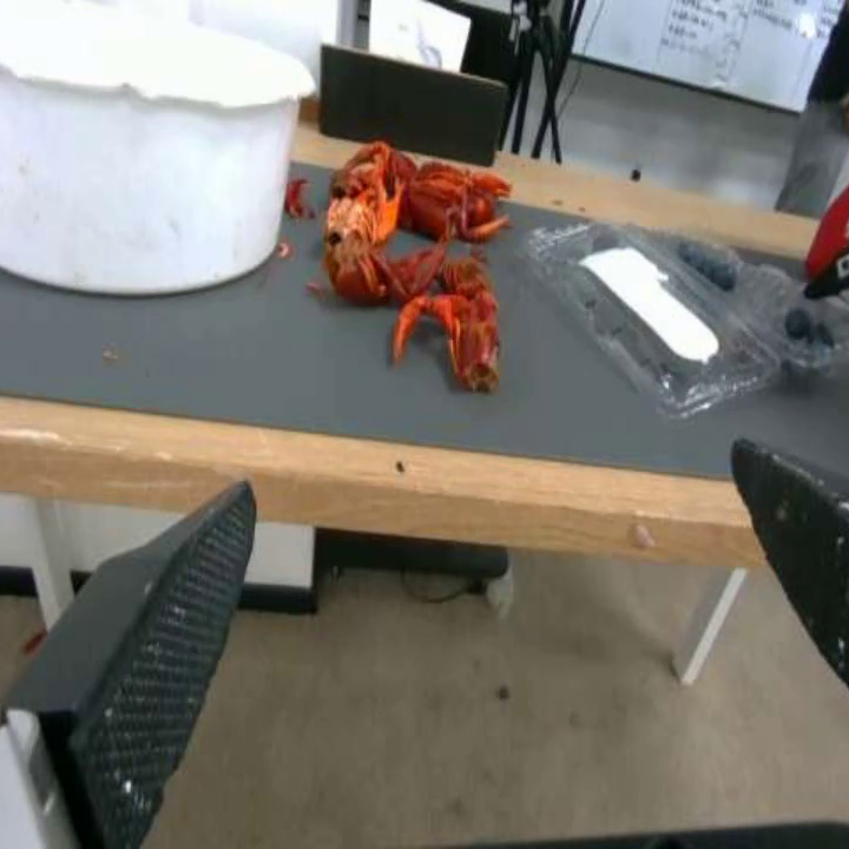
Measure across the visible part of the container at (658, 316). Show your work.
Physical size ≈ 21.8 cm
Endpoints: (533, 268), (809, 375)
Size in the image = √((809 - 533)² + (375 - 268)²) = 296 px
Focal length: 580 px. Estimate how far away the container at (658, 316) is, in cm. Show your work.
Depth = focal length · physical size / size in the image = 580 · 21.8 / 296 = 42.7 cm
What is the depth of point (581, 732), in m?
1.129
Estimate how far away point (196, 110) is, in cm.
28.7
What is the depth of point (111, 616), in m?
0.078
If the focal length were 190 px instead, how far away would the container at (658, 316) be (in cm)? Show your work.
Depth = focal length · physical size / size in the image = 190 · 21.8 / 296 = 14.0 cm
